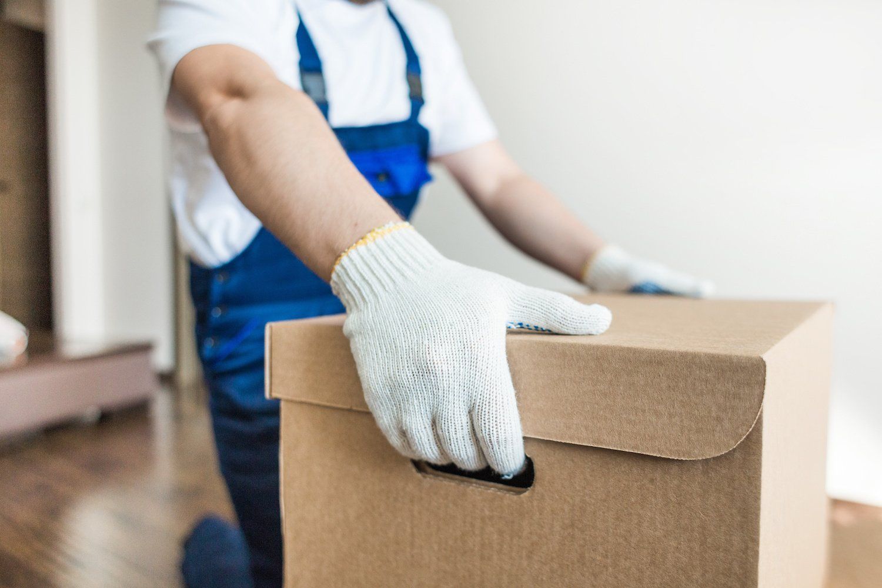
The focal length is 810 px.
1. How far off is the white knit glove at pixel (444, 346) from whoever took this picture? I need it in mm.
The estimated depth of the white knit glove at pixel (444, 346) from the camera is 508mm.
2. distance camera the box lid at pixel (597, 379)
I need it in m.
In camera coordinates, the box lid at pixel (597, 379) has a depth of 0.486m.
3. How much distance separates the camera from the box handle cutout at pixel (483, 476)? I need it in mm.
The distance between the lens and the box handle cutout at pixel (483, 476) is 552mm.
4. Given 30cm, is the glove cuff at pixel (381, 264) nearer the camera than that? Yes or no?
no
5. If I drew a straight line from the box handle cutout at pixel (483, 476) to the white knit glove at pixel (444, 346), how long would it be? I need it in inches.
In the real scene, the box handle cutout at pixel (483, 476) and the white knit glove at pixel (444, 346) are separated by 4.1in, point to point.
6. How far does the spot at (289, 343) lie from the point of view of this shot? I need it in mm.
The spot at (289, 343) appears at a camera distance of 615mm.
